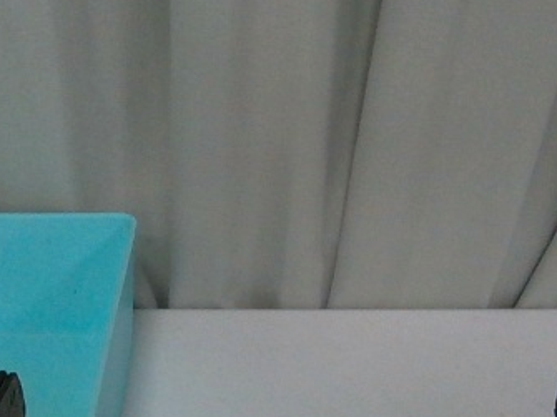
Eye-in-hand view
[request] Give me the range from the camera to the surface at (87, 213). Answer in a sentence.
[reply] The depth is 44.0 centimeters.
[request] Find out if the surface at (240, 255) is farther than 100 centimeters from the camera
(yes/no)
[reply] No
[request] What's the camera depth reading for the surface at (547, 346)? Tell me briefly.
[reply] Close to 51.9 centimeters.
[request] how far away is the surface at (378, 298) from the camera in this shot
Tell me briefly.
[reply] About 53.6 centimeters.
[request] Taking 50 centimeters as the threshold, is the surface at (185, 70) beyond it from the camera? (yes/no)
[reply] No
